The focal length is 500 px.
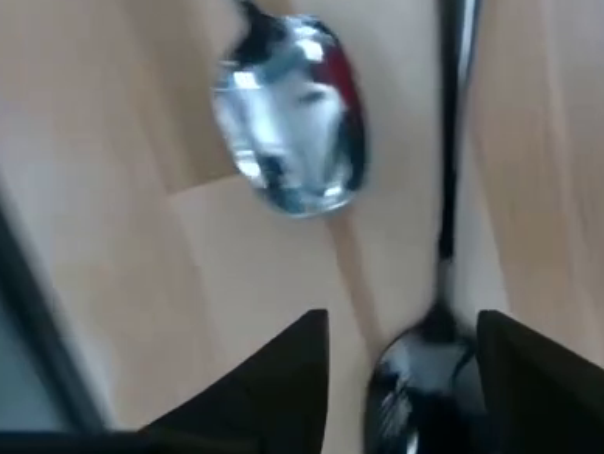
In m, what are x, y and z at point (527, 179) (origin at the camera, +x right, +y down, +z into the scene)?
(0.060, -0.013, 0.129)

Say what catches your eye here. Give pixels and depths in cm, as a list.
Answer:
- dark spoon (416, 408): 14.3 cm

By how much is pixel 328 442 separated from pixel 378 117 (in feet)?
0.350

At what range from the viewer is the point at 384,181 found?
0.457 ft

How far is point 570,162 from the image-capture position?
12.5 cm

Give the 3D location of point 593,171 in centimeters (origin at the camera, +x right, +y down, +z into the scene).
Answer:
(7.6, -1.4, 12.3)

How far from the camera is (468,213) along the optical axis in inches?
5.32

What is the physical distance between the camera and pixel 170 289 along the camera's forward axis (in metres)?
0.167

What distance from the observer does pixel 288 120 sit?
129mm

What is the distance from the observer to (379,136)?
13.7 cm

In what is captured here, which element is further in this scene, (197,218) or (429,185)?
(197,218)

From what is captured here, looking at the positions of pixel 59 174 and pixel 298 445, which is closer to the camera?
pixel 298 445

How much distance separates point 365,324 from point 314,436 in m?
0.066

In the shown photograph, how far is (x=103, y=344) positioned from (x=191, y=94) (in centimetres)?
9.2

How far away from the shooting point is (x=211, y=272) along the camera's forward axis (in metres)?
0.161

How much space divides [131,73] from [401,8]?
78 mm

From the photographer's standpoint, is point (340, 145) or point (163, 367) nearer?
point (340, 145)

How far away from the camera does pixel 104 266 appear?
0.562 feet
